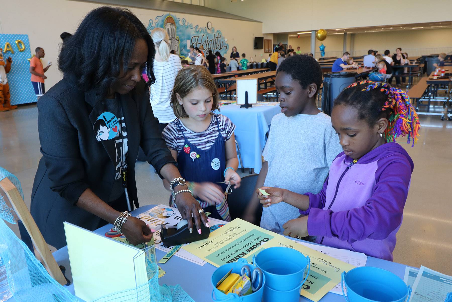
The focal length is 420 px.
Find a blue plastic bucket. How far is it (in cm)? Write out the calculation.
Pixel: (283, 267)
Edge pixels: (252, 256), (307, 276)
Size in pixels = sqrt((307 - 252)**2 + (276 - 256)**2) = 59 px
Actual size ~ 13.5 cm
Depth = focal length * actual size / size in pixels = 420 * 13.5 / 59 = 96.1 cm
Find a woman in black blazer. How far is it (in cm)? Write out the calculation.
Pixel: (101, 131)
Edge pixels: (94, 229), (110, 8)
Size in pixels = sqrt((110 - 94)**2 + (229 - 8)**2) = 222 px
Actual size ~ 66.2 cm
Depth = focal length * actual size / size in pixels = 420 * 66.2 / 222 = 125.2 cm
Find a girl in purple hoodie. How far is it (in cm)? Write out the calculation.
Pixel: (360, 174)
Edge pixels: (333, 246), (391, 87)
Size in pixels = sqrt((391 - 333)**2 + (246 - 87)**2) = 169 px
Actual size ~ 50.0 cm
Depth = focal length * actual size / size in pixels = 420 * 50.0 / 169 = 124.3 cm
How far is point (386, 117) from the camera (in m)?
1.279
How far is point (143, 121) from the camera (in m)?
1.500
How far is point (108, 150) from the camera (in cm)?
132.5
